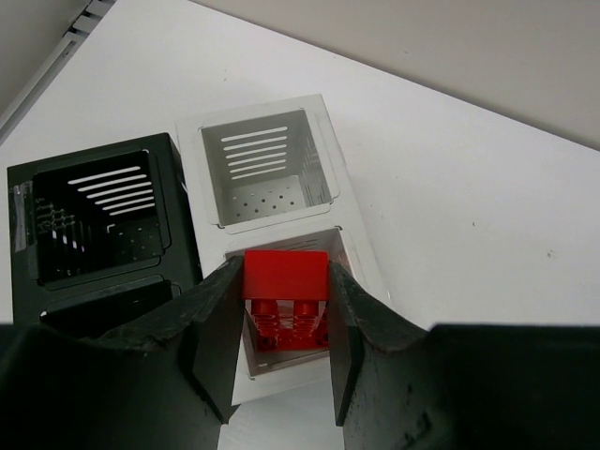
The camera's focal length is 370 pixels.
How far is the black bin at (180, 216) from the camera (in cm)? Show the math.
Actual size ~ 11.0 cm
Edge pixels: (10, 258), (192, 221)
Size in pixels = sqrt((192 - 10)**2 + (258 - 221)**2) = 186 px
Depth = focal length * actual size / size in pixels = 370 * 11.0 / 186 = 21.9 cm
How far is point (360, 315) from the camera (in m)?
0.089
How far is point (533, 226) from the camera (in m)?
0.384
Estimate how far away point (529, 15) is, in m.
0.310
